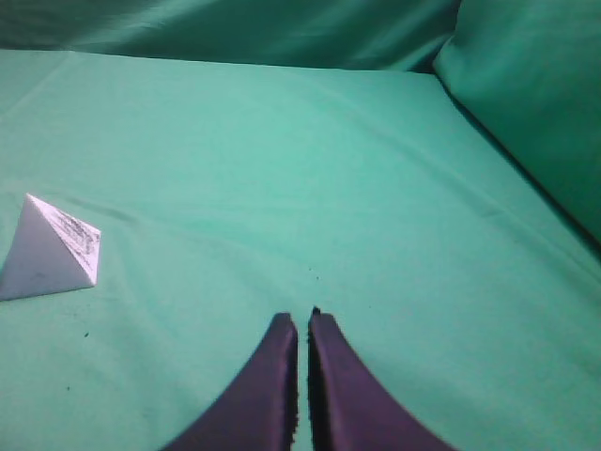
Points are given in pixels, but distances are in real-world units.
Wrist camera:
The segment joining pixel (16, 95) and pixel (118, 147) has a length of 183 millimeters.
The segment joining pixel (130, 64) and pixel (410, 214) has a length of 450 millimeters.
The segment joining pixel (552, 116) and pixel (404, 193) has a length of 150 millimeters.
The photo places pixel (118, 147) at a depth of 448 millimeters.
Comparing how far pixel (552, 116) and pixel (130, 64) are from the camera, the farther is pixel (130, 64).
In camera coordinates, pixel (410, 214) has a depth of 390 millimeters.
